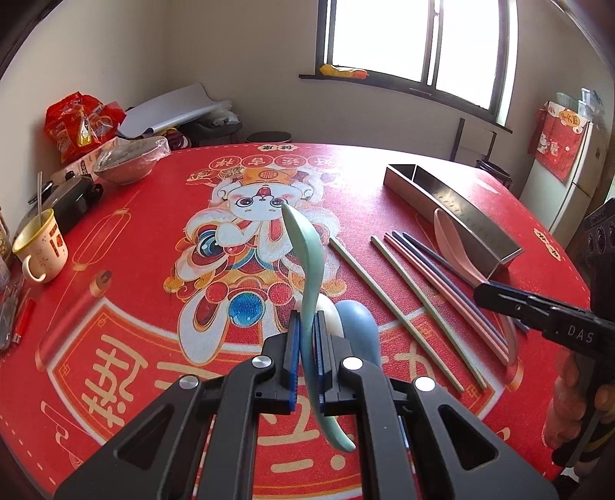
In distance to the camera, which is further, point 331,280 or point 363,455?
point 331,280

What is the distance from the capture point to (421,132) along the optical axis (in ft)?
3.90

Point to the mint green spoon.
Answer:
[307,265]

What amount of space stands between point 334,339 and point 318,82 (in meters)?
1.32

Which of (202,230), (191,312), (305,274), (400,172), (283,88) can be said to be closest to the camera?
(305,274)

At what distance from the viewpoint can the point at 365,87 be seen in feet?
3.36

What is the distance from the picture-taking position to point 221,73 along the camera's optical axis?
92.4 cm

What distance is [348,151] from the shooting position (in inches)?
22.06

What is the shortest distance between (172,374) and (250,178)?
0.36 m

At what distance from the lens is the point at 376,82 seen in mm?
1000

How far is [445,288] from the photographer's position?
0.23 m

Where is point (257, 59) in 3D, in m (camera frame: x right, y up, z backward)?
(-0.249, 1.020, -0.899)

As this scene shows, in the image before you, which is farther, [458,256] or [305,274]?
[458,256]

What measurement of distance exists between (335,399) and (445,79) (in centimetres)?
180.2

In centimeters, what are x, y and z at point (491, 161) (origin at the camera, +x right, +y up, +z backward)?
(139.8, 71.0, -126.8)

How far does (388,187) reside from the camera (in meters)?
0.42

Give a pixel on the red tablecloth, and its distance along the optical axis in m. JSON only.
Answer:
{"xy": [134, 239], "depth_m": 0.281}

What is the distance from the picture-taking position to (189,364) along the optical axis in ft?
0.55

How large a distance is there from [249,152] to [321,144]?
19.5cm
